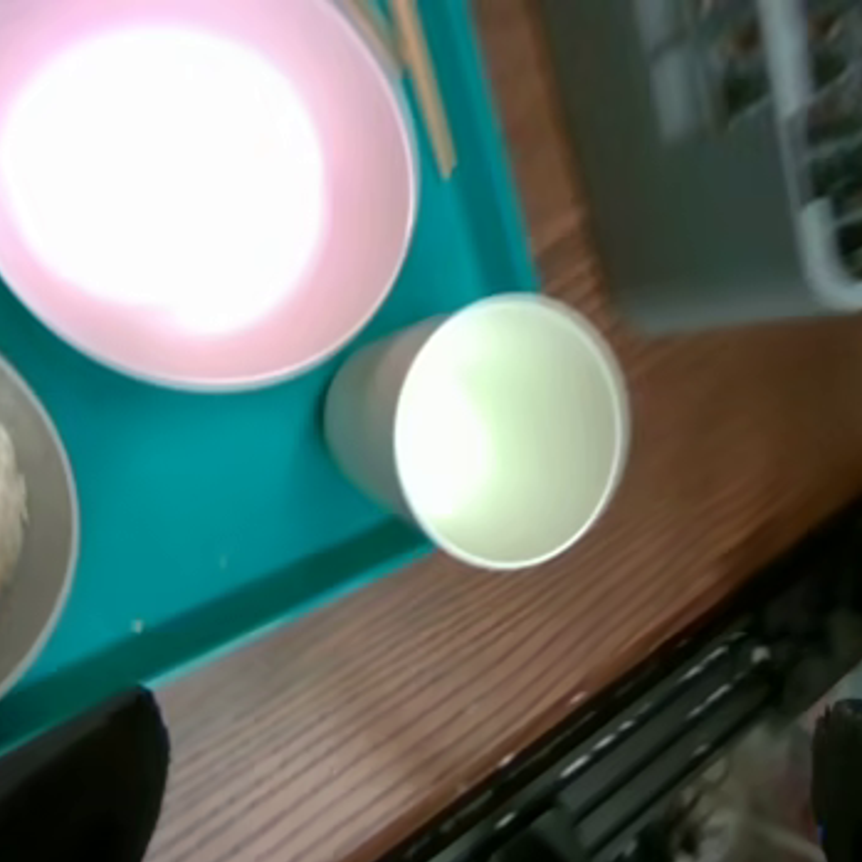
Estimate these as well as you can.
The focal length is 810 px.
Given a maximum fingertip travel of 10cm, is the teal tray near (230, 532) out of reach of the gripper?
Yes
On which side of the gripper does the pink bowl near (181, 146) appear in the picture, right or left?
left
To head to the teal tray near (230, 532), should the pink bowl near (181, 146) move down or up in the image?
down
